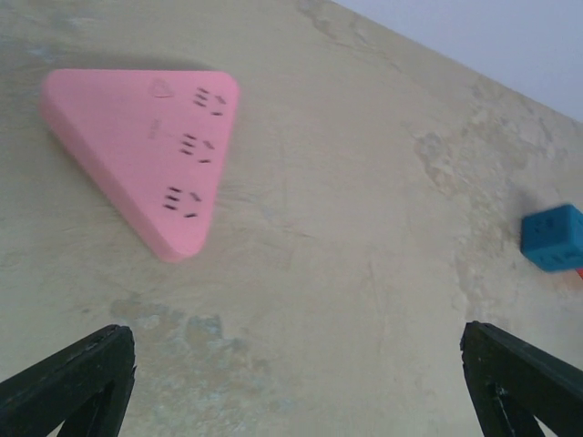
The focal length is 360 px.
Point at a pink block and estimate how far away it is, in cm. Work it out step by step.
Pixel: (148, 132)
Endpoints: (137, 232), (139, 71)
Size in pixels = sqrt((139 - 137)^2 + (232 - 71)^2) = 161 px
Real size: about 10.7 cm
Depth = focal length * real size / size in pixels = 360 * 10.7 / 161 = 23.9 cm
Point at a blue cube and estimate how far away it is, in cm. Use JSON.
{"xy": [551, 241], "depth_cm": 42.5}
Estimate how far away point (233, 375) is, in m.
0.246
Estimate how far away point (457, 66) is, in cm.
52.1
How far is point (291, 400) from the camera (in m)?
0.260
